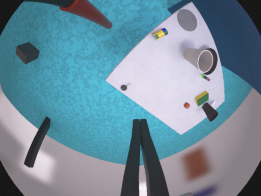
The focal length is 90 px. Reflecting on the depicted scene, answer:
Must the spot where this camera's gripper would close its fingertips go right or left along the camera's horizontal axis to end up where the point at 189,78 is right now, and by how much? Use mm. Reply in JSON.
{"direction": "right", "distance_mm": 264}

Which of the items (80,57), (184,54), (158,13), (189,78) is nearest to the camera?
(184,54)

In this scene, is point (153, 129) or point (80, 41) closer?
point (80, 41)

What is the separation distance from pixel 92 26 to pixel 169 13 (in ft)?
2.977

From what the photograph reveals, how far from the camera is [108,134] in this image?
199.0cm

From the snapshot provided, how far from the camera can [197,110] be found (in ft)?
1.599

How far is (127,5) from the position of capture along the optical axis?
61.1 centimetres

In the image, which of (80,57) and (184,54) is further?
(80,57)

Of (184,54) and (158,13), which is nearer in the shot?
(184,54)

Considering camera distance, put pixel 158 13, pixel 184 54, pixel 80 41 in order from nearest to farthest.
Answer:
pixel 184 54
pixel 158 13
pixel 80 41

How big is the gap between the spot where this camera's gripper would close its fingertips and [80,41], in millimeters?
1195

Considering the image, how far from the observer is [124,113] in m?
1.556

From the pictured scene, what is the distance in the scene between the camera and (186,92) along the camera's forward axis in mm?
395

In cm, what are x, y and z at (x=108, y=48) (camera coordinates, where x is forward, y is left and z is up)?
(92.7, 25.5, 57.9)

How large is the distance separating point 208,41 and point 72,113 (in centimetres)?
210.9

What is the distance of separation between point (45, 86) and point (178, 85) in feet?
6.464

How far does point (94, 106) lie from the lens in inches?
56.92

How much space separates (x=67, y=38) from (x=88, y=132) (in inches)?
80.66

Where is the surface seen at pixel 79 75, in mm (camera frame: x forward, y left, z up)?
(1098, 724, 321)

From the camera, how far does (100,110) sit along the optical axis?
1.505 m

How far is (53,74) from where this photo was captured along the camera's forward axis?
1.033 meters

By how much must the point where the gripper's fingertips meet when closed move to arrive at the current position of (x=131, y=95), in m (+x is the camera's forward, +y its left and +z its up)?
(0.273, 0.009, 0.048)

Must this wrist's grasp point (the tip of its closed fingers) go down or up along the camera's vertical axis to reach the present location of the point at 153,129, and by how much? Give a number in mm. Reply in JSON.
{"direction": "down", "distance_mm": 698}

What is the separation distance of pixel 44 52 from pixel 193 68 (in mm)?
1766

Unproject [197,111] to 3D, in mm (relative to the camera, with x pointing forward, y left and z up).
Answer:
(490, -453, -92)

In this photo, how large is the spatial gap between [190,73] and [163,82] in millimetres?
139

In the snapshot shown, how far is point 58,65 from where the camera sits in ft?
3.170
